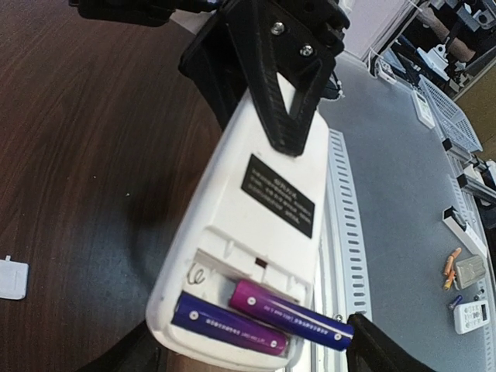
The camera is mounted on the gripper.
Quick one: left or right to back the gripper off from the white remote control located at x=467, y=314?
left
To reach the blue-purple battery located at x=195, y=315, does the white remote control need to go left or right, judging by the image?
left
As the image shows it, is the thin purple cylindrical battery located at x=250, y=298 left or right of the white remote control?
left
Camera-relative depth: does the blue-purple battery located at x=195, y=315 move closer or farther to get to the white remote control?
farther
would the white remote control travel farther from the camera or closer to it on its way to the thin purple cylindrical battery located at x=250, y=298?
closer
